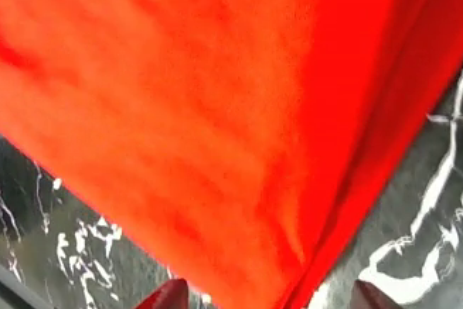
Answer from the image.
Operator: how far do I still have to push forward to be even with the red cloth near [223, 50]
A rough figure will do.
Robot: 50 millimetres
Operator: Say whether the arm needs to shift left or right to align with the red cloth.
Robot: Left
